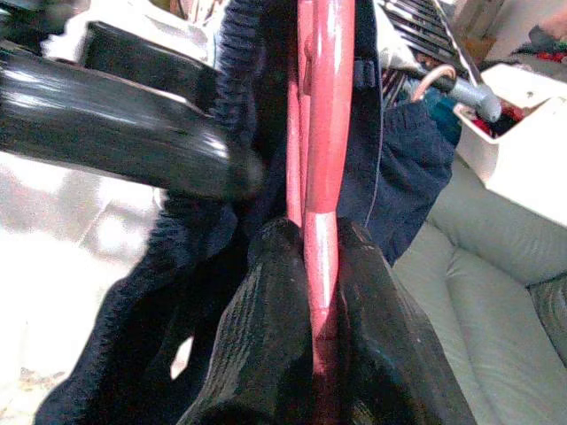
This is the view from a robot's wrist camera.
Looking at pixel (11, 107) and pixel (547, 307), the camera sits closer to pixel (11, 107).
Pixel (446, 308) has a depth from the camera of 71.7 centimetres.
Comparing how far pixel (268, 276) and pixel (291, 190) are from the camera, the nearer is pixel (268, 276).
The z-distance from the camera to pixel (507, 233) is 86.9 centimetres.
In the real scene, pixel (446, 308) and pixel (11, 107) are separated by 78.4 centimetres, point to point.
